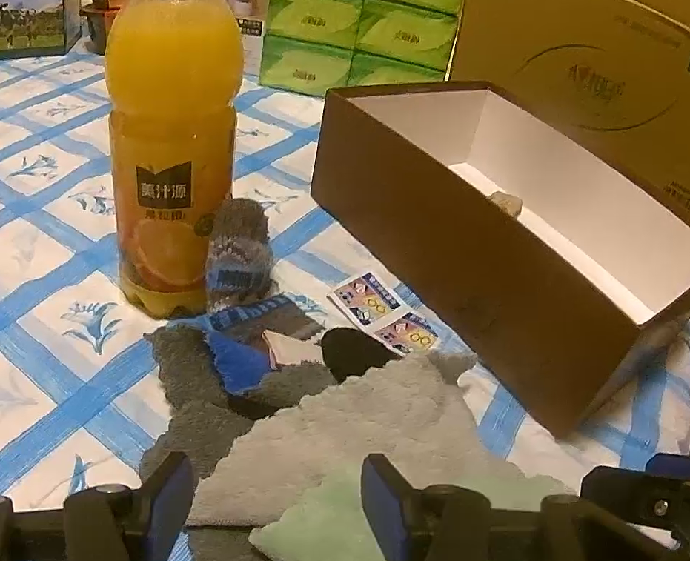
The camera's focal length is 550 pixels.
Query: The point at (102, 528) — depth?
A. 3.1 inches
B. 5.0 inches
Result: A
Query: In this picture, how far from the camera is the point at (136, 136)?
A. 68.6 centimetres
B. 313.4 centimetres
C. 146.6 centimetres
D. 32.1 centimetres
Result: D
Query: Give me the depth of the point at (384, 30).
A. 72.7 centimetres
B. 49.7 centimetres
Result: A
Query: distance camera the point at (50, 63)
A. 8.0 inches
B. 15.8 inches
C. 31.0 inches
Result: C
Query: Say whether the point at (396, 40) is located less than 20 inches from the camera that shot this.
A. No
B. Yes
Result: A
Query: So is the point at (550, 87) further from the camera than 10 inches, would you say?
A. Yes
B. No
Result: A
